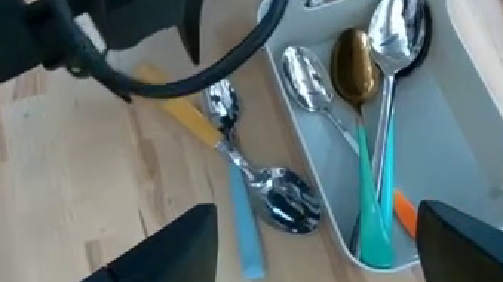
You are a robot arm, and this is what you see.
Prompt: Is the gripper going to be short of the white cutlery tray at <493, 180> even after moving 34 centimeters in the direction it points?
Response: Nope

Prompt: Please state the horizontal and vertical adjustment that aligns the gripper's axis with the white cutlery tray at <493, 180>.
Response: 14.1 centimeters to the right and 8.9 centimeters down

